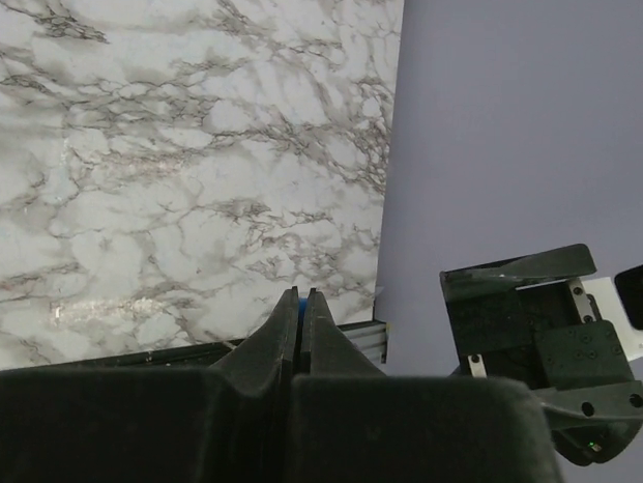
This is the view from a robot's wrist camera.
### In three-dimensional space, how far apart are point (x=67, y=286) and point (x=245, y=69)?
15.0 inches

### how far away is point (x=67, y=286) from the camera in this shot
18.3 inches

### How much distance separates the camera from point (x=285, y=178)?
26.5 inches

